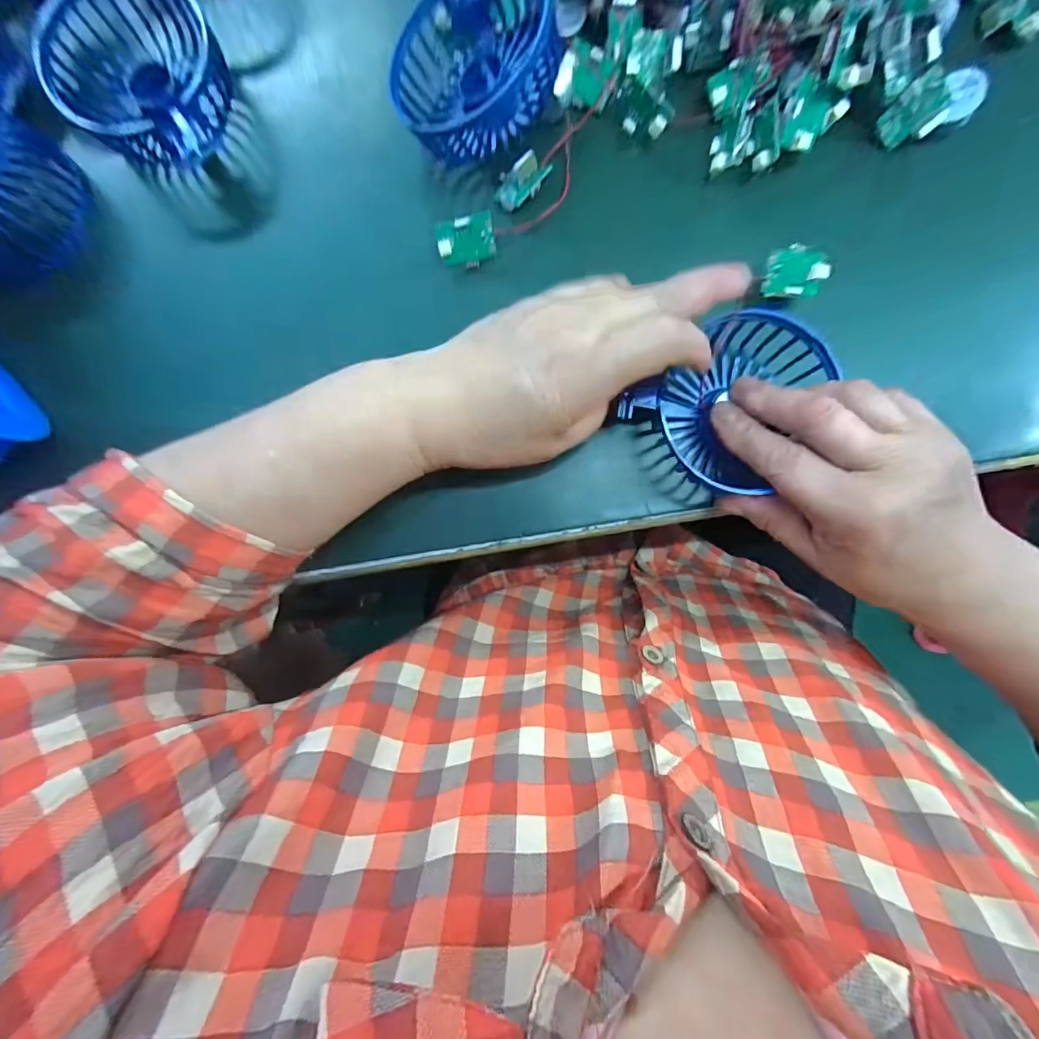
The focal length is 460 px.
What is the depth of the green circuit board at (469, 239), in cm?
25.6
